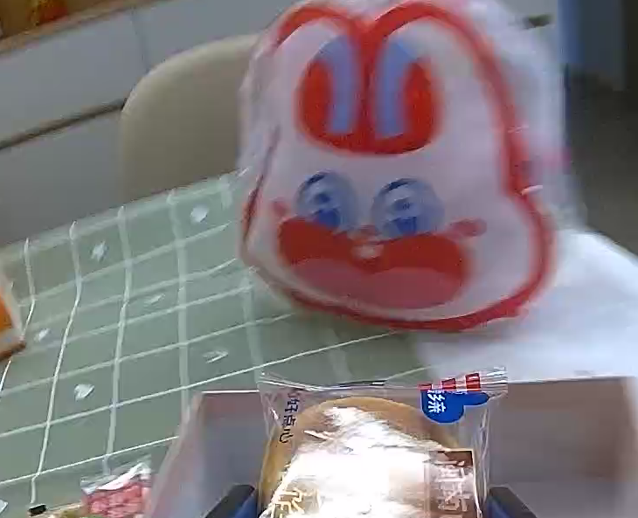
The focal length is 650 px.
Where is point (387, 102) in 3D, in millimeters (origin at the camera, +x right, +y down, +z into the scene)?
(36, -85, 347)

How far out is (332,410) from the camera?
14.9 cm

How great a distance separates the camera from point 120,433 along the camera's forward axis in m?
0.382

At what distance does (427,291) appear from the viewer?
0.380 m

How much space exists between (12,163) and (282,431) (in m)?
1.324

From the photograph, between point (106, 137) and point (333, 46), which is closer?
point (333, 46)

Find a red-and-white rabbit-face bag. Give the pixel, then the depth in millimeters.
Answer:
(405, 175), 356 millimeters

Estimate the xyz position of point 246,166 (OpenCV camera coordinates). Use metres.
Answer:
(-0.049, -0.063, 0.436)

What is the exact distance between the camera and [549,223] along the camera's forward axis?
34.8 centimetres

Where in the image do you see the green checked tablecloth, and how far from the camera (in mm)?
(134, 298), 519 mm

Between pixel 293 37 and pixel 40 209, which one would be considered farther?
pixel 40 209

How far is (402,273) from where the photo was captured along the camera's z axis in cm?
38.1

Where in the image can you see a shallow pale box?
(613,418)

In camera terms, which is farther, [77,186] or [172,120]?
[77,186]

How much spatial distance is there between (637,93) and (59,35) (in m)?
2.451

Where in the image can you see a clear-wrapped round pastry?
[372, 499]

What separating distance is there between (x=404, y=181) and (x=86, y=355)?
26.9 cm

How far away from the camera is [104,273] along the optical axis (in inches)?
22.17

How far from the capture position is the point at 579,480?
274 mm

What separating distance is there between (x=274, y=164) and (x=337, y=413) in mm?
267

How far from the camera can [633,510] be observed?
23.2 cm
